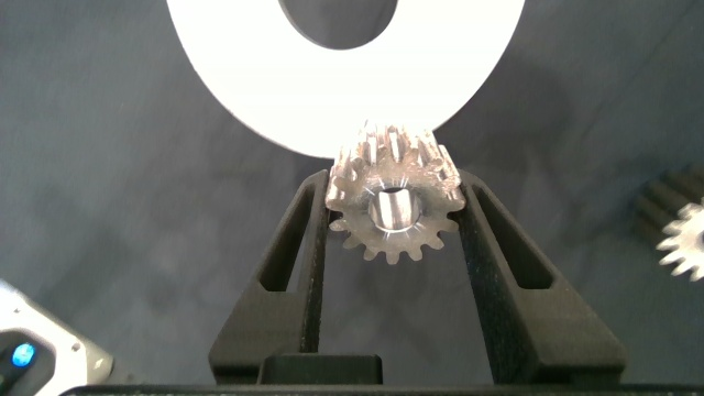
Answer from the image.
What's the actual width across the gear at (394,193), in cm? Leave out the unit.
4.0
